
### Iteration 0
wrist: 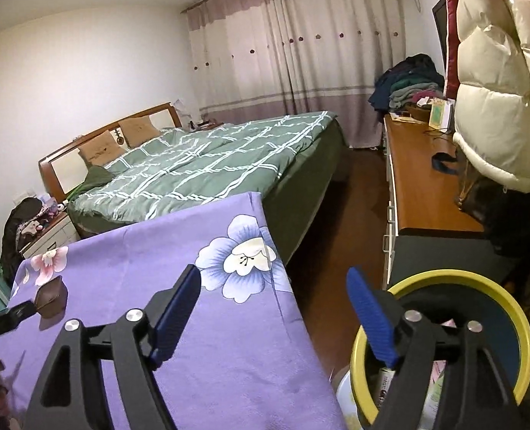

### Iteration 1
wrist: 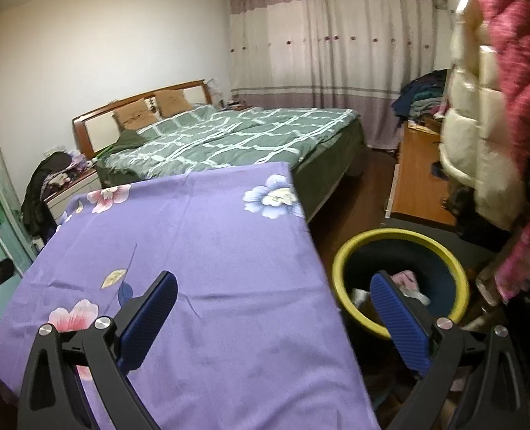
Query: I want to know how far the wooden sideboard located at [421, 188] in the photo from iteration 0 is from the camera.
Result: About 0.63 m.
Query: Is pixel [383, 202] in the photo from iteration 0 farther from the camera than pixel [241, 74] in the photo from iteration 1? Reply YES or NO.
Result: NO.
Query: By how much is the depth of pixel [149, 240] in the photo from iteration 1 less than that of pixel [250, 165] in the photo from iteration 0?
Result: 0.65 m.
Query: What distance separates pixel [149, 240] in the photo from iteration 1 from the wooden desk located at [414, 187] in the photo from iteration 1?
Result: About 0.87 m.
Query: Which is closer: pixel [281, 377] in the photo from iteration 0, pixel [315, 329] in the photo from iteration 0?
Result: Pixel [281, 377] in the photo from iteration 0.
